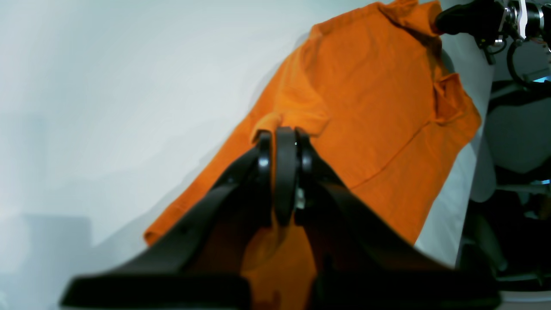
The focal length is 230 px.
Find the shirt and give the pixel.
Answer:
(378, 107)

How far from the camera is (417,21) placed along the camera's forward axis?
37.7 centimetres

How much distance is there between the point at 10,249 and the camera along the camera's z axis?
107mm

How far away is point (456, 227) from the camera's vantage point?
36.1 centimetres

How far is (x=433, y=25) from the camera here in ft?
1.286
